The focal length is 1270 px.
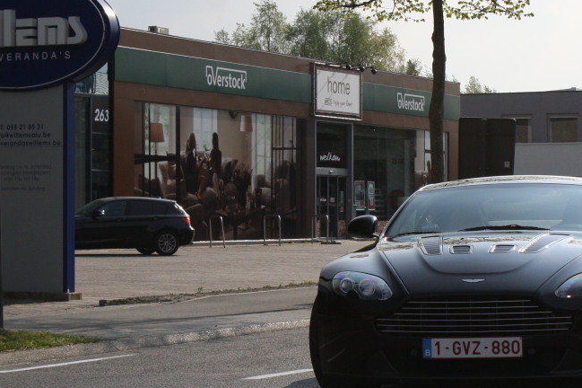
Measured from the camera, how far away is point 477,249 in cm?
816

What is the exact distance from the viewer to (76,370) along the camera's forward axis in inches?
423

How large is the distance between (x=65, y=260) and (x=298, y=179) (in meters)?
25.6

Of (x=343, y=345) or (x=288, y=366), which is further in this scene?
(x=288, y=366)

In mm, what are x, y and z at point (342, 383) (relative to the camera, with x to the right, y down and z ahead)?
(333, 1237, 8223)

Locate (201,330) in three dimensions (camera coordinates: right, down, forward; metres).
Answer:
(-0.95, 1.45, 13.49)

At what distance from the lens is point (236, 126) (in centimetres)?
4089

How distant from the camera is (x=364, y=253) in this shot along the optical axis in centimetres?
867

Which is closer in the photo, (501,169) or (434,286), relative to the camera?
(434,286)

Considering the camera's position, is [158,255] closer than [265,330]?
No

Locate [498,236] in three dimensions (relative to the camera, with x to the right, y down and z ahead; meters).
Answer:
(1.42, 0.29, 8.62)

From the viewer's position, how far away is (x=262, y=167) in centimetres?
4184

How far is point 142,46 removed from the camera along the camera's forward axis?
123 feet

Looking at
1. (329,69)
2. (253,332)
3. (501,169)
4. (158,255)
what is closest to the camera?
(253,332)

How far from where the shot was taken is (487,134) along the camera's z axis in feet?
71.3

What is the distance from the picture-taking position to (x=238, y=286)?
21.3m

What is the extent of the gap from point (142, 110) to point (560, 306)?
30709mm

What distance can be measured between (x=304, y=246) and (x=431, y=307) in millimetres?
31569

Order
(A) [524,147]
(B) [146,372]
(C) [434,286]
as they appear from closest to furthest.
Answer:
(C) [434,286]
(B) [146,372]
(A) [524,147]

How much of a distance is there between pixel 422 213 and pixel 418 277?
1.76m

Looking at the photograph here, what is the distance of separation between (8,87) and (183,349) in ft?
24.1

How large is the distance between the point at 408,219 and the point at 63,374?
317 centimetres

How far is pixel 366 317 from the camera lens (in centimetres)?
777
